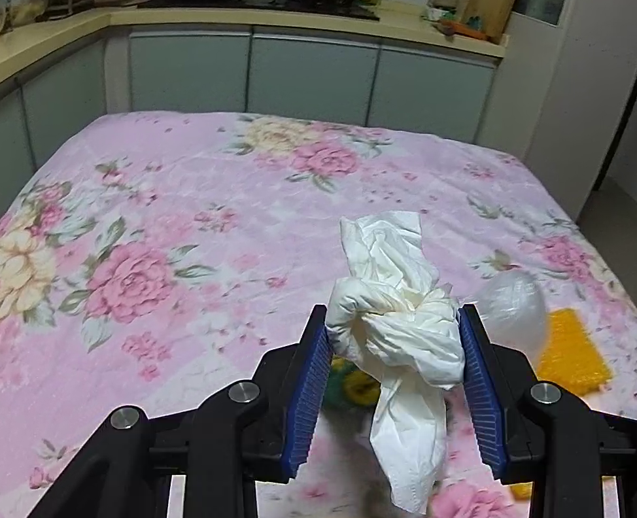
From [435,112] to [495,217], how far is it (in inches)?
33.52

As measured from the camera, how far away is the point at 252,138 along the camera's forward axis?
482 mm

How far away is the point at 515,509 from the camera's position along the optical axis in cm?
18.0

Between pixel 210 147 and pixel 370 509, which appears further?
pixel 210 147

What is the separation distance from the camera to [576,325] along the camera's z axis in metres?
0.266

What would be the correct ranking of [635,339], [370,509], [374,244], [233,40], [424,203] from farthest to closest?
[233,40] > [424,203] > [635,339] > [370,509] > [374,244]

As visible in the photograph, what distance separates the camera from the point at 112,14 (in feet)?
2.808

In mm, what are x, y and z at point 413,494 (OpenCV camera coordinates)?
(24, 68, 99)

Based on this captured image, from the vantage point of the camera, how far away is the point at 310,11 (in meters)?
0.989

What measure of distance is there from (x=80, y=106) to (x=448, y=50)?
103.4 centimetres

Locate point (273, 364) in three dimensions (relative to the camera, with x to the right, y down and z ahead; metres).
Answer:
(-0.011, 0.025, 0.093)

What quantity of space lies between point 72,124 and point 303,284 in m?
0.869

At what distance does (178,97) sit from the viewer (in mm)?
1045

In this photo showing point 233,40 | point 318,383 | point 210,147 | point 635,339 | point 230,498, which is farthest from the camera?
point 233,40

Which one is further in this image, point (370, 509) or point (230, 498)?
point (370, 509)

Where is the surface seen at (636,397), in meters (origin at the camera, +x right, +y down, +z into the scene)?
(0.237, 0.117, 0.227)

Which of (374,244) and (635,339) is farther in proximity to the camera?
(635,339)

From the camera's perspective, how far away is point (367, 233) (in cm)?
14.5

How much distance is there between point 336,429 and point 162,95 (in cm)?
109.1

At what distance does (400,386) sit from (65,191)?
0.394m

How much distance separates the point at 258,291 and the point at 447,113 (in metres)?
1.060

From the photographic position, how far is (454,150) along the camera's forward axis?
0.536m

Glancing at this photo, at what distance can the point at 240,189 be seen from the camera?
1.314 feet
